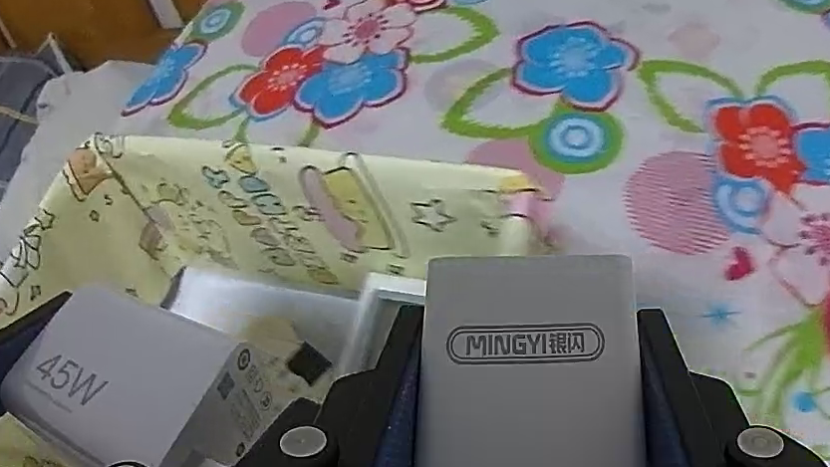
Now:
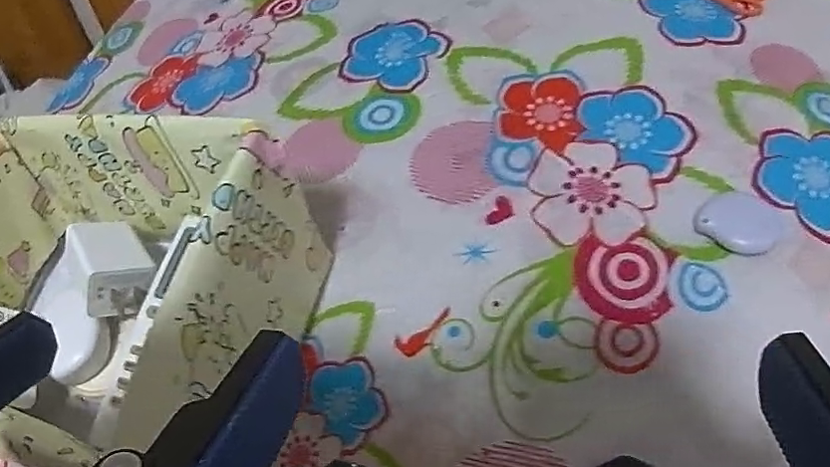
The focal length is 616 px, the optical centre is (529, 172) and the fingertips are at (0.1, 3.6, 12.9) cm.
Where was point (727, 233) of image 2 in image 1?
out of view
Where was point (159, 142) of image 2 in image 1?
[361, 190]
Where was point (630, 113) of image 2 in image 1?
out of view
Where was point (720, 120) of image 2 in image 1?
out of view
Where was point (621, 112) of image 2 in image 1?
out of view
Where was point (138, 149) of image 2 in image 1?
[322, 195]
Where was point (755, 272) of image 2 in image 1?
out of view
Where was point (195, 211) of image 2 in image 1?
[395, 271]
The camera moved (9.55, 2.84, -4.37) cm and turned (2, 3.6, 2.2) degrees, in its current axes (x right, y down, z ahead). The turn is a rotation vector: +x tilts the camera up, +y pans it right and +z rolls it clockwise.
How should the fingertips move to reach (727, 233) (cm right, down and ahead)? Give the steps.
In image 1: out of view, so can't triangulate
Depth by eye ~ 29.0 cm
Right of the camera ~ 9.7 cm
Down from the camera ~ 3.0 cm
From the fingertips = (right, down, depth) - fingertips = (9.7, 3.0, 29.0) - (0.1, 3.6, 12.9) = (9.6, -0.6, 16.1) cm
Between the fingers? no
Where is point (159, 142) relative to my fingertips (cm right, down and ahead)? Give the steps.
In image 1: (361, 190)
Lens distortion: too large to triangulate
Depth by eye ~ 23.7 cm
Right of the camera ~ -16.4 cm
Down from the camera ~ -1.3 cm
From the fingertips = (right, down, depth) - fingertips = (-16.4, -1.3, 23.7) - (0.1, 3.6, 12.9) = (-16.5, -4.9, 10.8) cm
Between the fingers? no
